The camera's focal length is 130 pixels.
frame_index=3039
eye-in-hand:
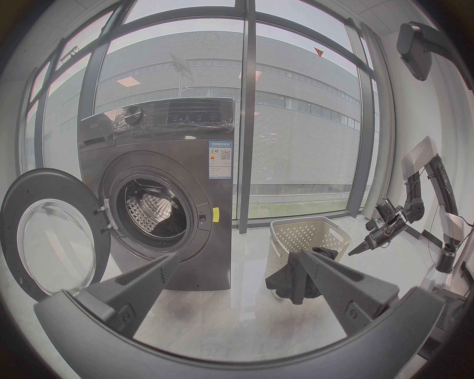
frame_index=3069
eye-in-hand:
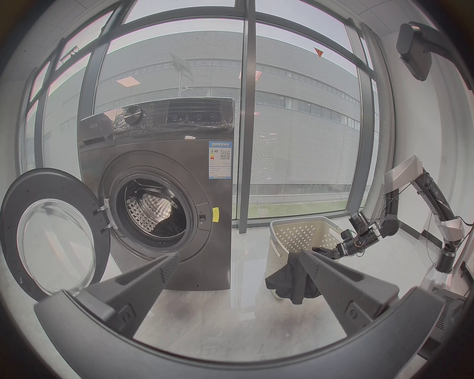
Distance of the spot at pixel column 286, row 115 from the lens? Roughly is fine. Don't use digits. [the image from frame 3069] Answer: ninety-five centimetres
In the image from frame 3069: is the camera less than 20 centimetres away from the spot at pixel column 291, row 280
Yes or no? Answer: no
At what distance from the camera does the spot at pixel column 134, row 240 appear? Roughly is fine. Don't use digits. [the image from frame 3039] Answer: forty-one centimetres
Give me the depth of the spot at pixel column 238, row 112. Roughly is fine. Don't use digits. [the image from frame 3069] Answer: eighty-nine centimetres
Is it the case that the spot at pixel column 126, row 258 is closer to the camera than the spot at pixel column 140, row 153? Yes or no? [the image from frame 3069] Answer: no
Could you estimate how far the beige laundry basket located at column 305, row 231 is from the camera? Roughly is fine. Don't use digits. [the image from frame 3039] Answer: sixty-seven centimetres
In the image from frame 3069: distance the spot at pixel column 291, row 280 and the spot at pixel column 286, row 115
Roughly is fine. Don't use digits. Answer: one hundred thirteen centimetres
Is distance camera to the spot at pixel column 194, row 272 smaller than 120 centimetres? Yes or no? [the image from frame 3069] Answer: yes
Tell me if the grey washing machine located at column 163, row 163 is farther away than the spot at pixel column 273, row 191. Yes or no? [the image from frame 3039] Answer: no
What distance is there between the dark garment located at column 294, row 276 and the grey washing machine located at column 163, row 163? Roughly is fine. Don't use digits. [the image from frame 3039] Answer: fifty-seven centimetres
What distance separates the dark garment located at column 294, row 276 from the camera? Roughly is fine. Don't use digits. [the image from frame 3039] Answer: thirty-seven centimetres
